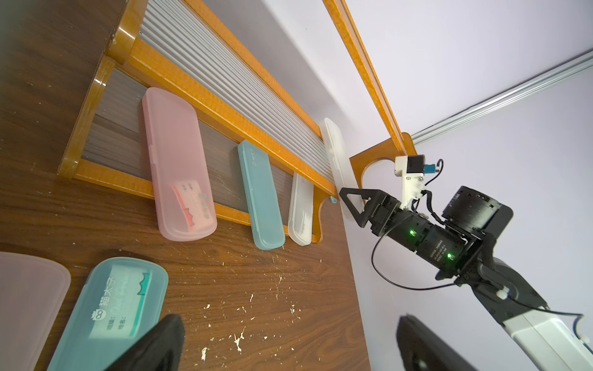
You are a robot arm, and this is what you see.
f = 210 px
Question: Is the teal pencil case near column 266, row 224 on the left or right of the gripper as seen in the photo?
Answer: Left.

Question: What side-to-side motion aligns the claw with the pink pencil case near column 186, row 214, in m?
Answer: Left: 0.150 m.

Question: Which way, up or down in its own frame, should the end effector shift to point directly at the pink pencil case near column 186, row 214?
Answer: Down.

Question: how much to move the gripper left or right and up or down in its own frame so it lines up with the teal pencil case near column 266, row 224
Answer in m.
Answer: Left: 0.059 m; down: 0.135 m.

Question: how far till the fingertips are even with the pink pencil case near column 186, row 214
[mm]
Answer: 183 mm.

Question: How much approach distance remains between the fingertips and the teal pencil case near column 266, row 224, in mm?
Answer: 282 mm.

